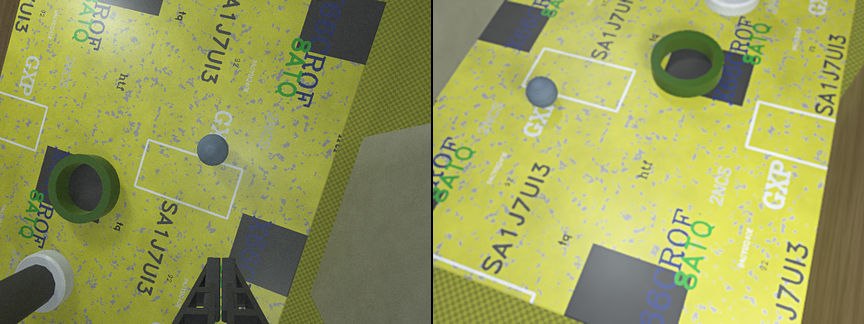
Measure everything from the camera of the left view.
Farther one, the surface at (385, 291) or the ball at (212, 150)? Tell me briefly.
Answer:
Farther: the surface at (385, 291)
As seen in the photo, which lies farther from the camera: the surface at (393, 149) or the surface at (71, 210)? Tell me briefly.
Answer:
The surface at (393, 149), it's more distant.
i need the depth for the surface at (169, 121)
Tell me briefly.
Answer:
The depth is 33.7 cm.
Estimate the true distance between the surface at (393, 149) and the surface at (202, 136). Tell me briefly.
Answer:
~78.3 cm
